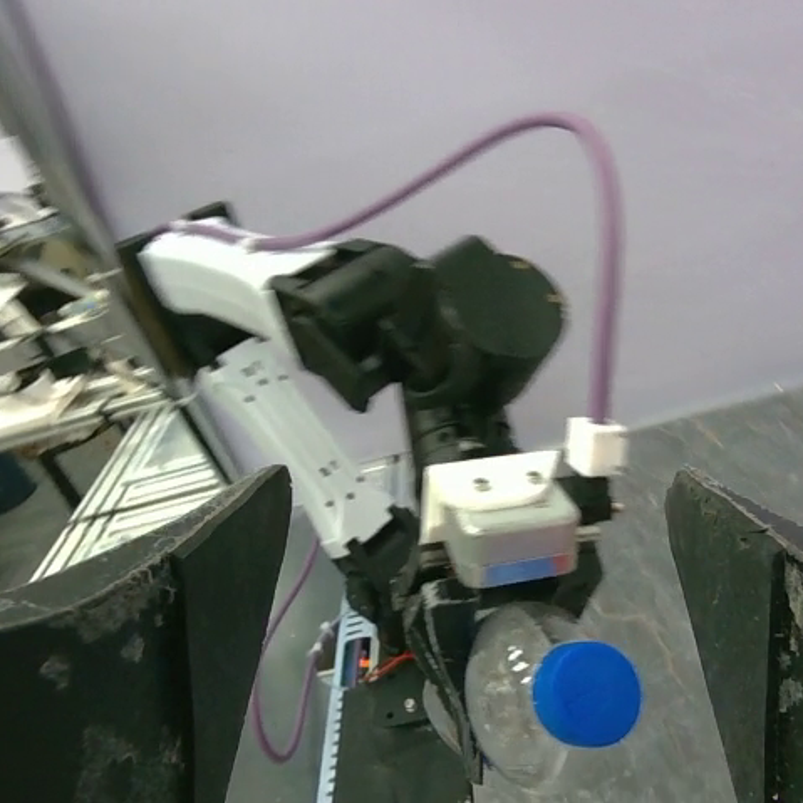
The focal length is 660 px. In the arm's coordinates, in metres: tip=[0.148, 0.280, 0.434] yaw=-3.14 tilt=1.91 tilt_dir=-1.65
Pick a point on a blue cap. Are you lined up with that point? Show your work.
Blue cap: at (587, 691)
Where the gripper would land if lowered vertically: (543, 710)
Gap right in the picture ~ 0.014 m
Gap up in the picture ~ 0.003 m
Picture right, in the arm's axes = (cos(yaw), sin(yaw)) = (cos(-3.14), sin(-3.14)) = (-1.000, -0.002)
Picture up, in the arm's axes = (-sin(yaw), cos(yaw)) = (0.002, -1.000)
Move = gap right * picture right + gap up * picture up = 0.014 * (-1.000, -0.002) + 0.003 * (0.002, -1.000) = (-0.014, -0.003) m
Goal = tip + move = (0.148, 0.280) + (-0.014, -0.003) = (0.134, 0.277) m
Distance to move = sqrt((-0.014)**2 + (-0.003)**2) = 0.014 m
Lined up (within 0.02 m)? 0.014 < 0.02, so yes
